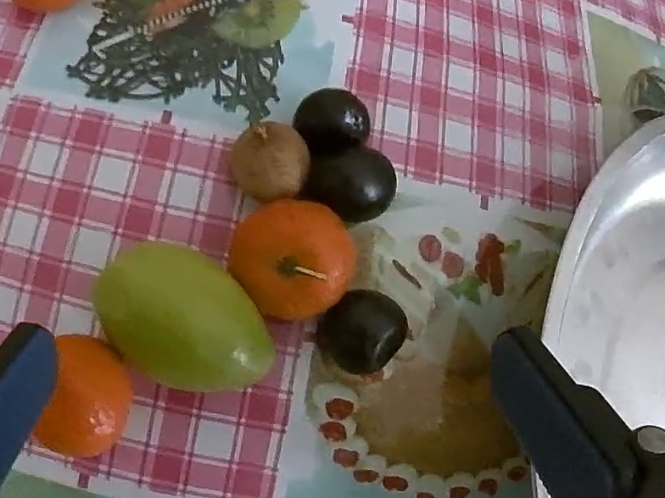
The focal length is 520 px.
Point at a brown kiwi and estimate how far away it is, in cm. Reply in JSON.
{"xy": [271, 161], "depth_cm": 15.7}
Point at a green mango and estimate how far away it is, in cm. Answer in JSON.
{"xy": [180, 329], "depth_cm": 12.9}
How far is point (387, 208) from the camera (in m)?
0.165
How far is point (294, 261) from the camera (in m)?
0.143
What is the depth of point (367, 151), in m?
0.161
